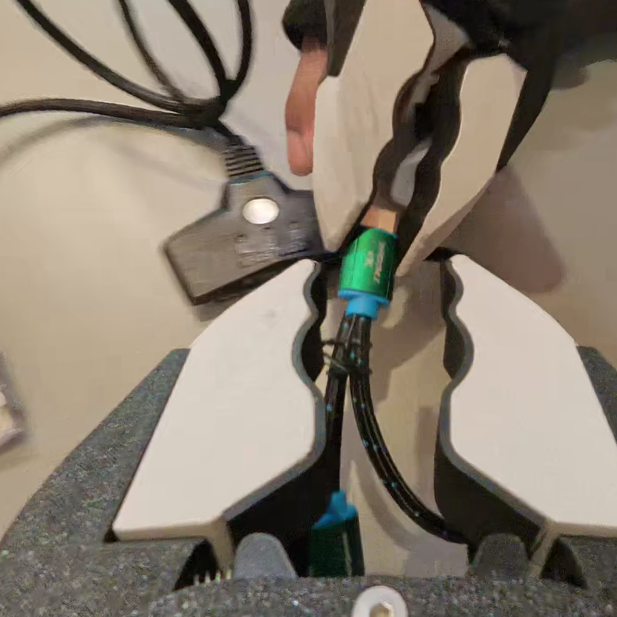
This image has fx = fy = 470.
depth reading for the blue collar seen at x=362, y=305 (centimetres): 16
point-to-point distance the spot at pixel x=539, y=86–the round button seen at x=261, y=210 (centimetres): 14
the spot at pixel x=23, y=347 distance from viewpoint (centimetres): 24
distance from camera to the spot at pixel x=152, y=458 (centimetres): 8
distance camera to the round button seen at x=261, y=210 (centimetres): 24
range the spot at pixel x=23, y=347 to the blue collar seen at x=362, y=305 (centimetres): 17
